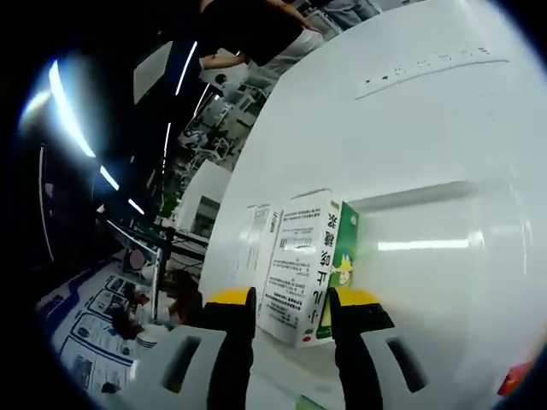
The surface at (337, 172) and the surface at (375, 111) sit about 4 in from each other.
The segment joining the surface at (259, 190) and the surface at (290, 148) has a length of 4 in.
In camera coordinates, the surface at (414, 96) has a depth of 5 in.
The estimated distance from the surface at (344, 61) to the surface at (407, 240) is 16 in.
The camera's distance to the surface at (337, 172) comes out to 8 in.
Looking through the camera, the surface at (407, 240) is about 4 in away.
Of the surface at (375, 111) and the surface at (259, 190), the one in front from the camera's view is the surface at (375, 111).
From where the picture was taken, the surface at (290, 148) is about 12 in away.
